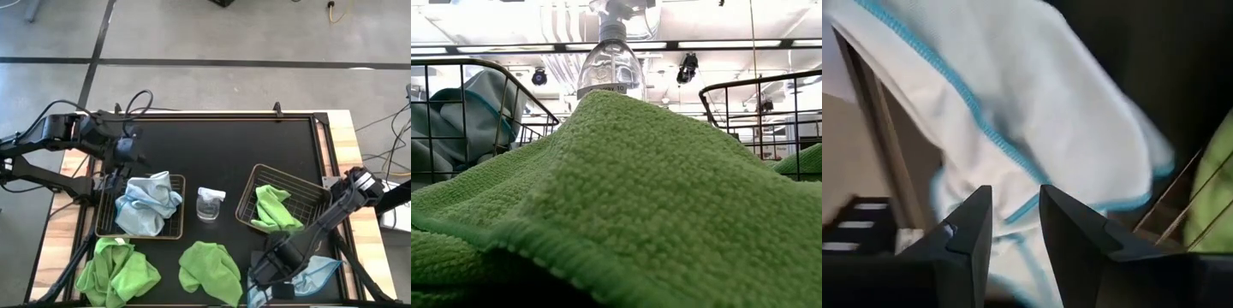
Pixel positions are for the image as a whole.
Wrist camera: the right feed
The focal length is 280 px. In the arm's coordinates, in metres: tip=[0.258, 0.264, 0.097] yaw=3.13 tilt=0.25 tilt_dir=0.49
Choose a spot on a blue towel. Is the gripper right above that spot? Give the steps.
Blue towel: pixel (1036, 111)
Spot straight below the gripper: (1040, 129)
Gap right in the image: about -0.004 m
Gap up in the image: about 0.011 m
Image right, in the arm's axes = (cos(yaw), sin(yaw)) = (cos(3.13), sin(3.13)) = (-1.000, 0.012)
Image up, in the arm's axes = (-sin(yaw), cos(yaw)) = (-0.012, -1.000)
Move = gap right * image right + gap up * image up = -0.004 * (-1.000, 0.012) + 0.011 * (-0.012, -1.000) = (0.004, -0.011) m
Goal = tip + move = (0.258, 0.264) + (0.004, -0.011) = (0.262, 0.253) m
Length of the move = sqrt(0.004^2 + (-0.011)^2) = 0.012 m
Lined up (within 0.02 m)? 0.012 < 0.02, so yes
